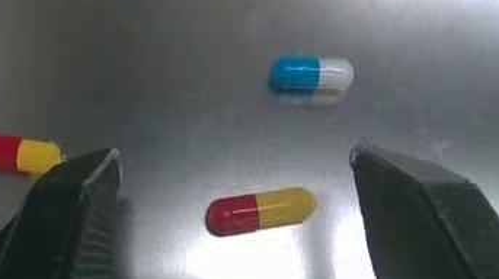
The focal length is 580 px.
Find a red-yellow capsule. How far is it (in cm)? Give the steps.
Location: (262, 209)
Edge pixels: (206, 219), (316, 204)
Span in pixels = √((316 − 206)² + (219 − 204)²) = 111 px
Actual span ≈ 2.3 cm
Depth = focal length × actual span / span in pixels = 580 × 2.3 / 111 = 12.0 cm
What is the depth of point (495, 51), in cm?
13.4
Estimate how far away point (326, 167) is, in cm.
12.6
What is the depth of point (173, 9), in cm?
14.5
